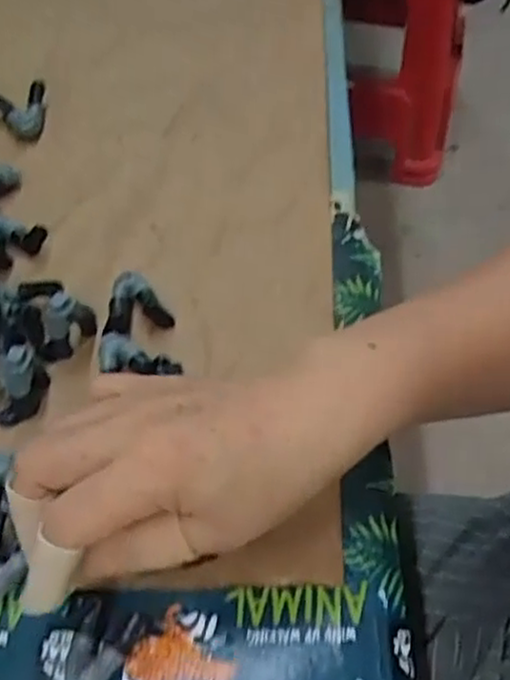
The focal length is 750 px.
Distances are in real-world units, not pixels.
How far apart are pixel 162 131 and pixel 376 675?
357 millimetres

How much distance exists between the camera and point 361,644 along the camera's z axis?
0.309 meters

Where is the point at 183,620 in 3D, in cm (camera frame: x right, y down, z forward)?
(-3.1, 12.0, 32.0)

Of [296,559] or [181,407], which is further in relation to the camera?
[296,559]

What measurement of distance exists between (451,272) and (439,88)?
356mm

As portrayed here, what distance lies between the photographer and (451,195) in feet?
4.886

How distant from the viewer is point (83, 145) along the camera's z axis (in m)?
0.496

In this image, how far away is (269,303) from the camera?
0.408 metres

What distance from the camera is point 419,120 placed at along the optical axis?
1.486 metres

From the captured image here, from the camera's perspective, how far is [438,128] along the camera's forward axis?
60.35 inches

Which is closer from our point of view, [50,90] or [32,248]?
[32,248]

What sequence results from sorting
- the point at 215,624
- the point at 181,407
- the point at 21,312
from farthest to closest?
1. the point at 21,312
2. the point at 215,624
3. the point at 181,407

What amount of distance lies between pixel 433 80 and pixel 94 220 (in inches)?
44.24

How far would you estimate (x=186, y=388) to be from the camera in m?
0.292

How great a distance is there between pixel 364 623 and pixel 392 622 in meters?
0.012

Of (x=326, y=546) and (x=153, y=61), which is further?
(x=153, y=61)

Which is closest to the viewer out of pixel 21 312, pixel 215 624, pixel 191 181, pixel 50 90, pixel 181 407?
pixel 181 407

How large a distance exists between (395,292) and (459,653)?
1.146m

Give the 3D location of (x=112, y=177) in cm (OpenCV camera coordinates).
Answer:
(-9.0, -10.3, 47.7)

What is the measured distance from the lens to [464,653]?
0.384 m

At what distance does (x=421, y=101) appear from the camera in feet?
4.717

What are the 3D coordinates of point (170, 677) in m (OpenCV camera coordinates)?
(-0.035, 0.139, 0.307)

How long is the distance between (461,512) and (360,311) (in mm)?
162
